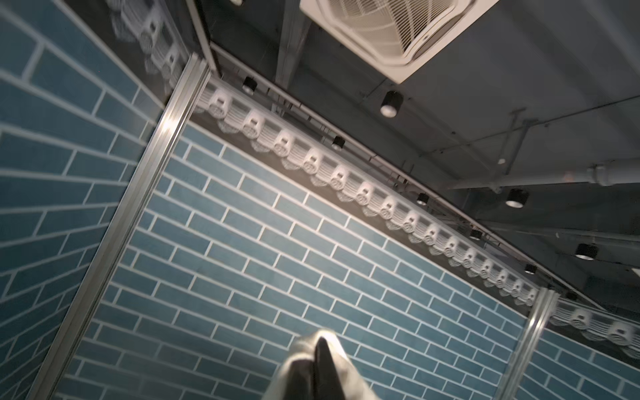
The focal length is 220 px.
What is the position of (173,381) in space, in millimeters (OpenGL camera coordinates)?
(-321, -354, -520)

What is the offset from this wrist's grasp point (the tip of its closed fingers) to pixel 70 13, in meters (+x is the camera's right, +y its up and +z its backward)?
(-0.233, 0.238, -0.125)

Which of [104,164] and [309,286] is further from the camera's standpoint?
[309,286]

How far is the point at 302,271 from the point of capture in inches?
22.02

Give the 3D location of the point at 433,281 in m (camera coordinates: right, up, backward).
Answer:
(0.357, -0.171, -0.651)

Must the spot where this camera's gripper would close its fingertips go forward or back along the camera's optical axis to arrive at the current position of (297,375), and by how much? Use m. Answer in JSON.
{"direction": "back", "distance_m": 0.023}

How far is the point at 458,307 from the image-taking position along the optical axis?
2.249 ft

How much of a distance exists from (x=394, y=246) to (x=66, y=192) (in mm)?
650

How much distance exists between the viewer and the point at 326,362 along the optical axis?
76 mm

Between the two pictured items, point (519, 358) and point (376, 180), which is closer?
point (376, 180)

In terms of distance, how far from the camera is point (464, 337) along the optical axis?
0.706m

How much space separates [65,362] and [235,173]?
50.0 cm

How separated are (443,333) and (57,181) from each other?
0.914 m

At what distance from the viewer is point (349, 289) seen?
0.593 meters

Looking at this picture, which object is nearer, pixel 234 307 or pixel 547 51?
pixel 234 307

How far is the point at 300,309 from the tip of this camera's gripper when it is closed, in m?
0.505

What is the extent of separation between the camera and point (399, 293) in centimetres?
63.1

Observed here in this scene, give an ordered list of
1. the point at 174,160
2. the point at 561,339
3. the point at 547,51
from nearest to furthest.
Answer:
the point at 174,160
the point at 561,339
the point at 547,51

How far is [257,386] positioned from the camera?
0.567 metres

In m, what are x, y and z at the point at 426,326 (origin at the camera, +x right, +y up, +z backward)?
(0.345, -0.300, -0.666)

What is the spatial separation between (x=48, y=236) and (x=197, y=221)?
215 mm

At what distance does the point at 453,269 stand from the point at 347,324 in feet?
1.156

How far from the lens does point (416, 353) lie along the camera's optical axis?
2.196 ft

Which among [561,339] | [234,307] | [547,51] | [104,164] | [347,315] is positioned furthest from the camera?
[547,51]

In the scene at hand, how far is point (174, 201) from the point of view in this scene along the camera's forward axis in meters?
0.480

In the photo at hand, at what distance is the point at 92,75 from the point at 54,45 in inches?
2.07

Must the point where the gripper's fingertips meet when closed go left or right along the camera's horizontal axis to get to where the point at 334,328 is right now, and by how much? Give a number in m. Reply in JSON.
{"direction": "right", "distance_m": 0.064}
